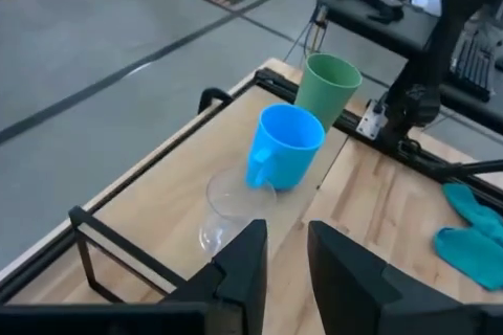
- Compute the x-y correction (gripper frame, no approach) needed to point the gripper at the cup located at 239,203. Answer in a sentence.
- Move the gripper 3.5 cm to the left and 13.2 cm down.
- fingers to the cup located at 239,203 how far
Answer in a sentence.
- It measures 33.8 cm.
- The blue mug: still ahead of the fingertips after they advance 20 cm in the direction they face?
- Yes.
